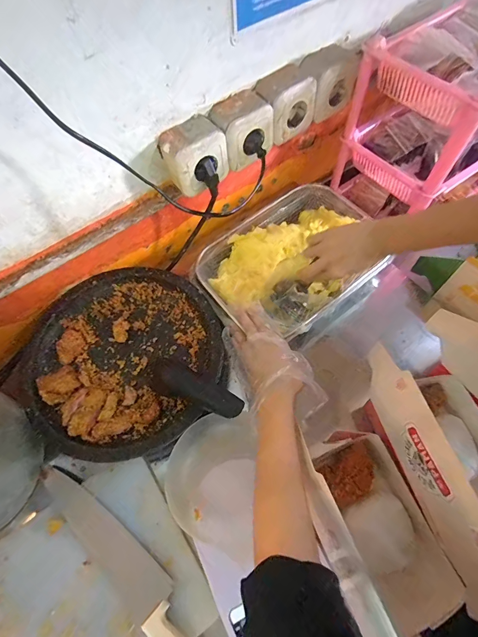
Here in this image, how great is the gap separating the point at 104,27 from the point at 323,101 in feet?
1.06

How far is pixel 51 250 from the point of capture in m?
0.48

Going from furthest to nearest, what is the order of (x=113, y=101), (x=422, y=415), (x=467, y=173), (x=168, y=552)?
(x=467, y=173), (x=168, y=552), (x=113, y=101), (x=422, y=415)

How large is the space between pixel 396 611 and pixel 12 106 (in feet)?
2.30

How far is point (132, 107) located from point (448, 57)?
0.43 m

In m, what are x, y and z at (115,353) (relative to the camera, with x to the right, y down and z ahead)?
(-0.196, 0.055, 0.531)

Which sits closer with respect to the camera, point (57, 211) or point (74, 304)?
point (57, 211)

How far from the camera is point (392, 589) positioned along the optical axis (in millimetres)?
407

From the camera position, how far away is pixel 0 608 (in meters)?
0.41

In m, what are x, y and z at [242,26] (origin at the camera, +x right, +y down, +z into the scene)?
(0.004, -0.359, 0.411)

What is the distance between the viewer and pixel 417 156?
2.079ft

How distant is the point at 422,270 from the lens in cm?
67.6

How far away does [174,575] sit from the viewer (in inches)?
16.41

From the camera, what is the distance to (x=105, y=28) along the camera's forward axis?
0.34 meters

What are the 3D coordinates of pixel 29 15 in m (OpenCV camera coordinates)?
(-0.187, -0.270, 0.299)

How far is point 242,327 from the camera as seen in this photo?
496 millimetres

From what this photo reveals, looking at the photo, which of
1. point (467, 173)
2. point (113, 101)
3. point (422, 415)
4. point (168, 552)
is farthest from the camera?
point (467, 173)

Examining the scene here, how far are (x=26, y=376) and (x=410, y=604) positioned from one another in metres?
0.59

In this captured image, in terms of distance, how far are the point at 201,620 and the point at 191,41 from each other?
679 mm

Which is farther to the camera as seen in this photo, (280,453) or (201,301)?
(201,301)

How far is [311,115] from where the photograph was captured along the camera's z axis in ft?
1.67

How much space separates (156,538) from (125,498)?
0.07 metres

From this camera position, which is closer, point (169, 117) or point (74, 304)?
point (169, 117)
